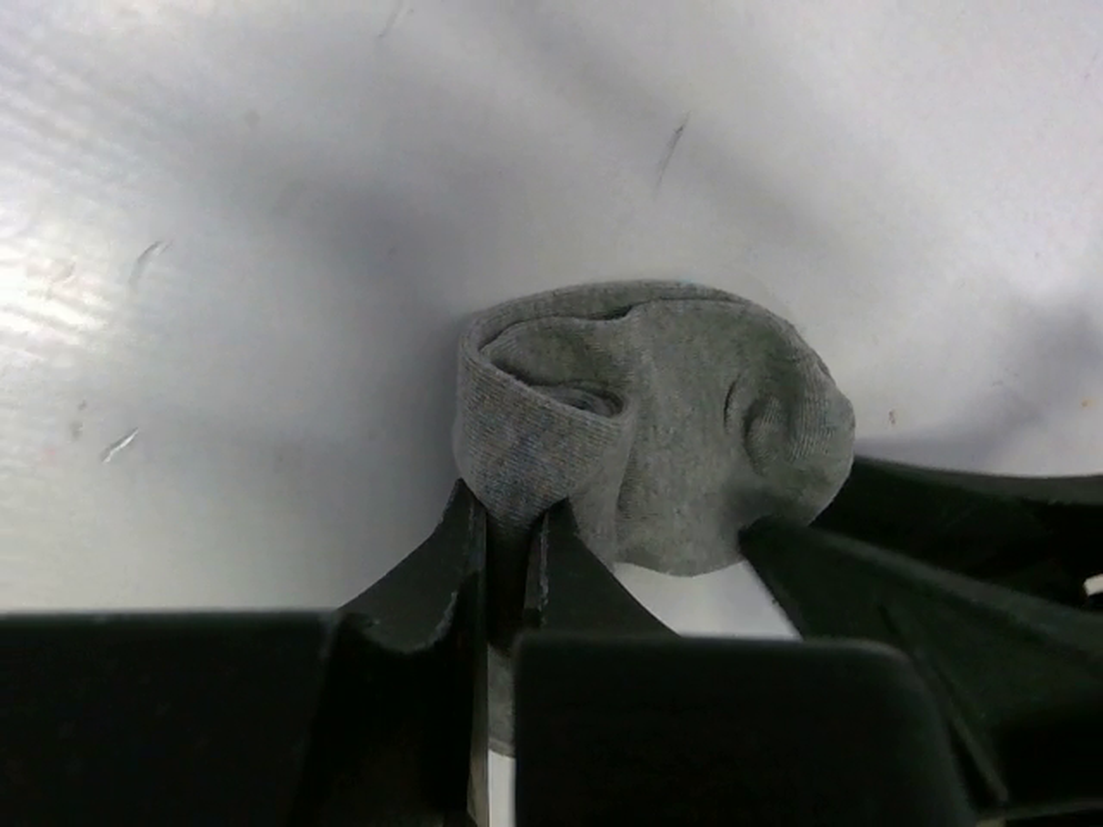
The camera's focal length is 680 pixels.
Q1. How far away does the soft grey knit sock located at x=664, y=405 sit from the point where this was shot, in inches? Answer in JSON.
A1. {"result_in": 6.4}

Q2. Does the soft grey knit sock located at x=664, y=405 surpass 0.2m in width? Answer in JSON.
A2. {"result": false}

